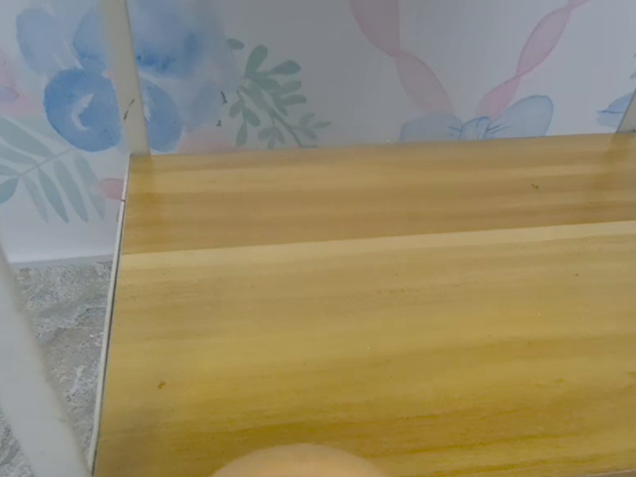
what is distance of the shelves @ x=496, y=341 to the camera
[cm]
21.0 cm

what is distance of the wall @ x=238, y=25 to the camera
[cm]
43.5 cm

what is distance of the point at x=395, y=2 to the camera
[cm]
45.3 cm

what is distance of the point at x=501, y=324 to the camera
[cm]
21.7 cm

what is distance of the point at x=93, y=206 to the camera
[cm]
48.4 cm

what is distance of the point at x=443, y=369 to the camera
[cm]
19.8 cm

